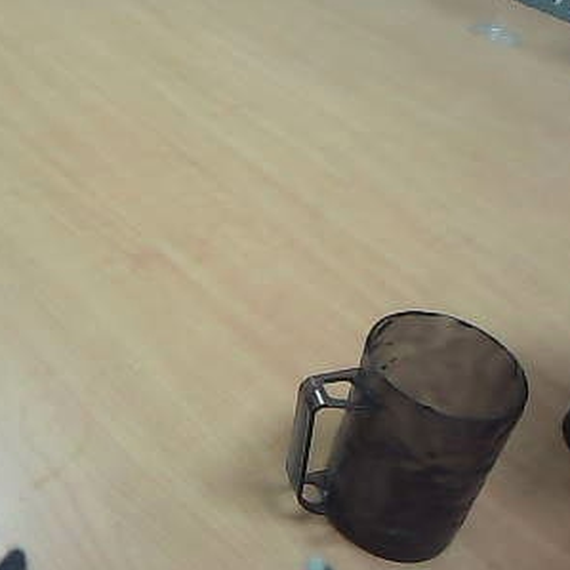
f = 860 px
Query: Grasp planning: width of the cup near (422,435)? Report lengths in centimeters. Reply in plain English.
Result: Something like 9.2 cm.
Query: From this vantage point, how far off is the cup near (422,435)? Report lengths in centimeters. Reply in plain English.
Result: Somewhere near 37.3 cm.
